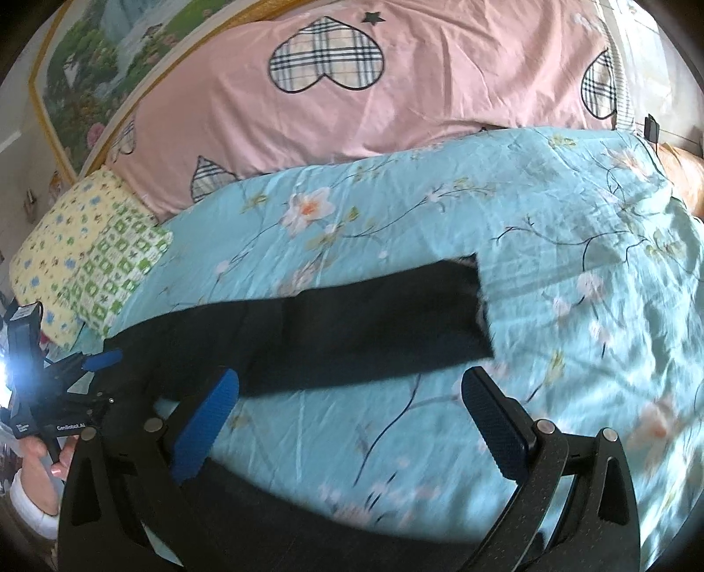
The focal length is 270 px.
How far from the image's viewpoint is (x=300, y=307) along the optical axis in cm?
27.1

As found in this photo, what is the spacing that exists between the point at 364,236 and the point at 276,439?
0.25 m

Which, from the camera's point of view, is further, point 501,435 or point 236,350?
point 236,350

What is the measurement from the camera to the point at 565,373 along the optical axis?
0.14 metres

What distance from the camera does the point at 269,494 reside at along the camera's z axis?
154 mm

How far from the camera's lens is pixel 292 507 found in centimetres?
14.0

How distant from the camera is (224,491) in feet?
0.53

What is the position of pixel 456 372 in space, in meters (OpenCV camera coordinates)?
(0.077, 0.059, 0.178)

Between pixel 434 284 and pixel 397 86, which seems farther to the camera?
pixel 397 86

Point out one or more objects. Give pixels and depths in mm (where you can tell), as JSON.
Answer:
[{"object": "cuff", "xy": [478, 304], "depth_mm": 180}, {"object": "framed painting", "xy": [110, 53]}, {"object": "green-checked pillow", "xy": [119, 273], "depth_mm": 504}]

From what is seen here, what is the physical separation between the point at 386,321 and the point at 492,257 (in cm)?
11.9

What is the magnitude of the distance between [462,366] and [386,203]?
251 millimetres

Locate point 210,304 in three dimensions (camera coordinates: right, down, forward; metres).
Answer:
(-0.199, 0.021, 0.350)

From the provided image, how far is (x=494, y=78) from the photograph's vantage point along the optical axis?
31.2cm

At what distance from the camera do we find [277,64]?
0.36 meters

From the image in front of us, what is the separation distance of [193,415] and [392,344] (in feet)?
0.50

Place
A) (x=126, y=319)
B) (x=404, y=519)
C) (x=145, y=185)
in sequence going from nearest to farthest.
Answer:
(x=404, y=519) < (x=126, y=319) < (x=145, y=185)

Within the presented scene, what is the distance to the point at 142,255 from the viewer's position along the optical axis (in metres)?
0.55
